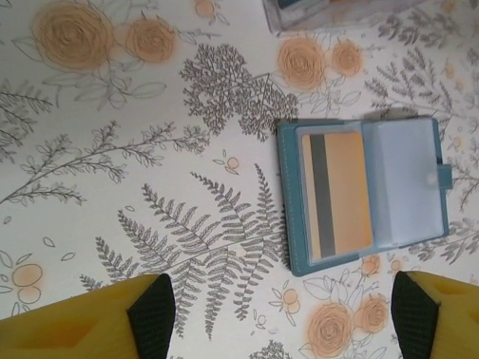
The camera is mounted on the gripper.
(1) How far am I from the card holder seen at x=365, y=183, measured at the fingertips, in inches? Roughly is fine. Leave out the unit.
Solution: 8
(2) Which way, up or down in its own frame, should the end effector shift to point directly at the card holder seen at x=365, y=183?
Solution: down
